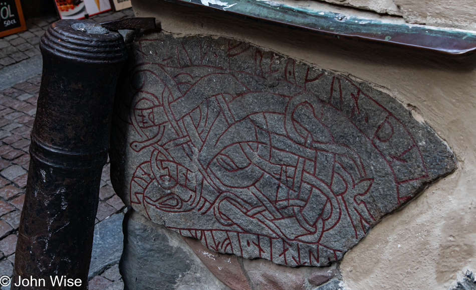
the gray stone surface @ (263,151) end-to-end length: 3.5 ft
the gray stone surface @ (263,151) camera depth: 6.6 ft
